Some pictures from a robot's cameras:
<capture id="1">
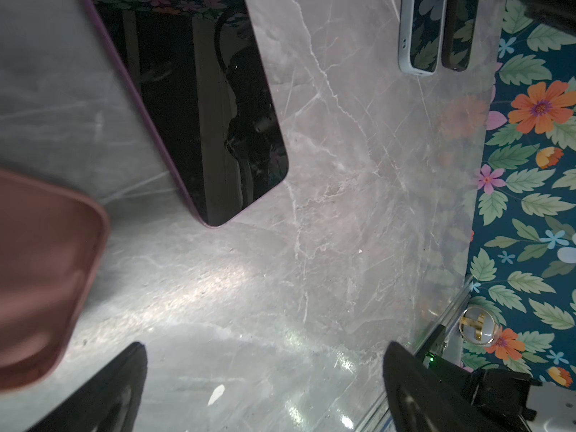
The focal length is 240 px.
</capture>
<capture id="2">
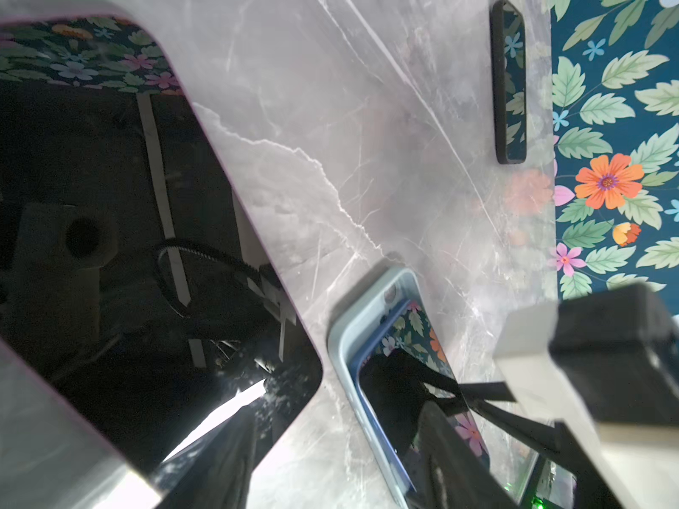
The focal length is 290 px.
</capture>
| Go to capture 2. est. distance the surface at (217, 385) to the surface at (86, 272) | 54 millimeters |
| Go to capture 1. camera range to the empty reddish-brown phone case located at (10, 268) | 82 millimeters |
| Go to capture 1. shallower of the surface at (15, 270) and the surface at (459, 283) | the surface at (15, 270) |
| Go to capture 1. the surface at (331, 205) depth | 214 millimeters |
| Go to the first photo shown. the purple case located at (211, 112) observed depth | 124 millimeters |
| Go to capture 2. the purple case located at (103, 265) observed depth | 81 millimeters |
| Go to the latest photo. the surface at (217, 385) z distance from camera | 104 millimeters |
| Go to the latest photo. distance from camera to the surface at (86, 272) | 78 millimeters |
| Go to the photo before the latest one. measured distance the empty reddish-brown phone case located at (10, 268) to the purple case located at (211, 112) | 104 millimeters |
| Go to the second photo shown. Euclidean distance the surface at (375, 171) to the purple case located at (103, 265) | 138 millimeters |
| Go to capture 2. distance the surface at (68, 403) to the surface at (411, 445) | 167 millimeters |
